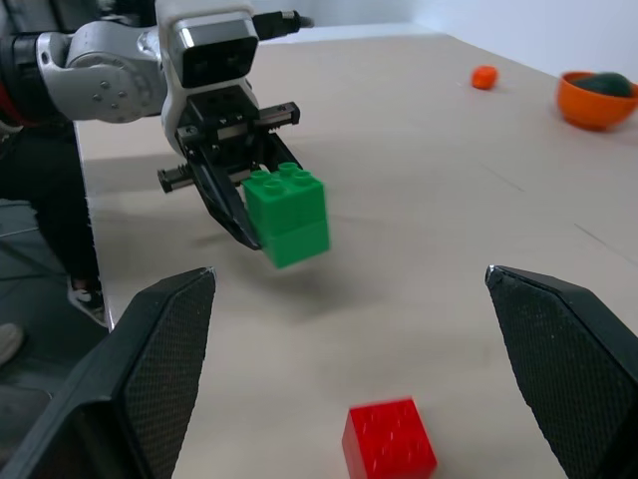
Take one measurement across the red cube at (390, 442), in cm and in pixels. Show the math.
True size ≈ 3.9 cm
Endpoints: (344, 450), (427, 437)
Size in the image = √((427 - 344)² + (450 - 437)²) = 84 px
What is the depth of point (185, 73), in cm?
21.3
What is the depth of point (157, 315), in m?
0.07
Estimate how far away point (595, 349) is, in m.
0.06
